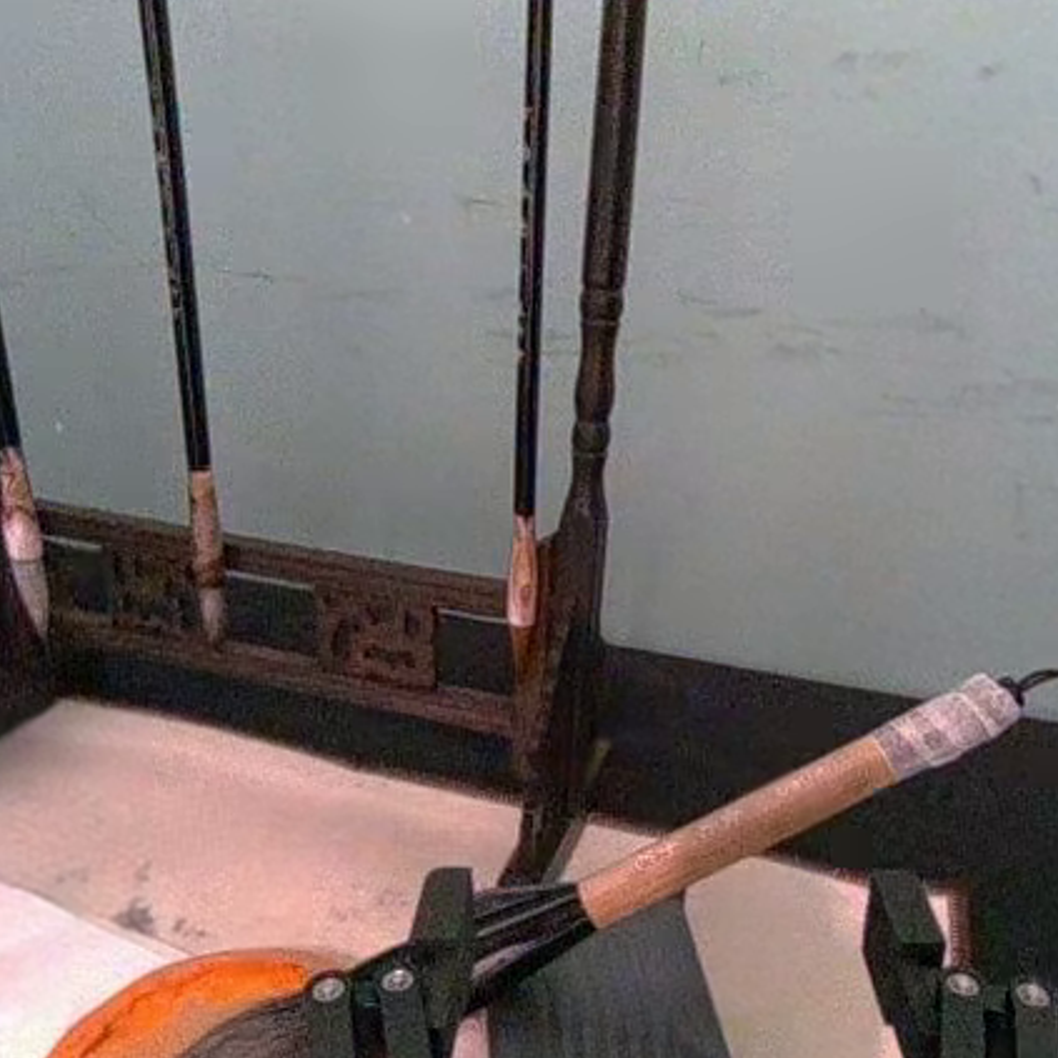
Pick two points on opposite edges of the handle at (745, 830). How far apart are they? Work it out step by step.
Real span ≈ 11.5 cm
Edge pixels: (588, 911), (1011, 695)
Span in pixels = √((1011 - 588)² + (911 - 695)²) = 475 px
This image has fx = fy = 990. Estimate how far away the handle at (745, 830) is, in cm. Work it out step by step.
Depth = focal length · real span / span in pixels = 990 · 11.5 / 475 = 24.0 cm
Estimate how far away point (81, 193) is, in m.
0.526
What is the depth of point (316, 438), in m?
0.546
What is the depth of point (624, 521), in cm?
51.5
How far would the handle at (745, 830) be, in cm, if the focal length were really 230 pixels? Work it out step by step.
Depth = focal length · real span / span in pixels = 230 · 11.5 / 475 = 5.6 cm
